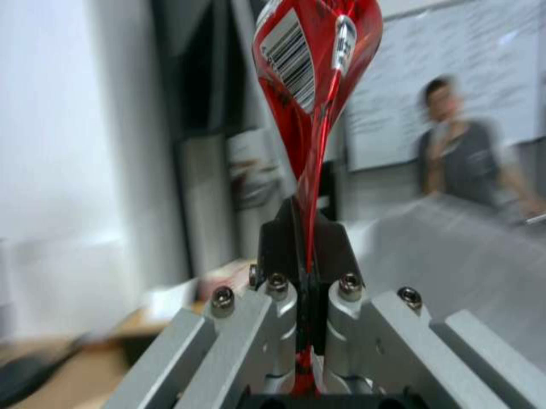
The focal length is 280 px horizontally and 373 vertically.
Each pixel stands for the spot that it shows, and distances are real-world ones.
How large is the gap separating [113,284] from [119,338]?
0.133 m

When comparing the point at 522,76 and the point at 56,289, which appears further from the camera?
the point at 522,76

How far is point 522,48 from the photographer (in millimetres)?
1930

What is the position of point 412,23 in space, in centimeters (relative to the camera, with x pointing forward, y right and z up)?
(204.7, 104.7, 102.1)

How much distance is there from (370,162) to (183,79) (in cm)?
180.6

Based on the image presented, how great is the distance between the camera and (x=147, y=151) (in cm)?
87.9

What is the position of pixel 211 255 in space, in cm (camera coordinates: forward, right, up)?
(116.1, -25.6, -16.0)

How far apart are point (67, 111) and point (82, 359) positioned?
0.492 meters

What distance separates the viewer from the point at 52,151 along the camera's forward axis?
0.706m

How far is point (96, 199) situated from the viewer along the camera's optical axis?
71.0 cm

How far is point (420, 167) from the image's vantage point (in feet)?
5.446

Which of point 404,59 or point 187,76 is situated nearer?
point 187,76

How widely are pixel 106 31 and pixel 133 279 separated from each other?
0.516 meters

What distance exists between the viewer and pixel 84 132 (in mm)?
689

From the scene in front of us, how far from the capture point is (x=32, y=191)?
734 mm

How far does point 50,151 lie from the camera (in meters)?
0.707

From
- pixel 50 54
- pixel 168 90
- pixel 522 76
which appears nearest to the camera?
pixel 50 54
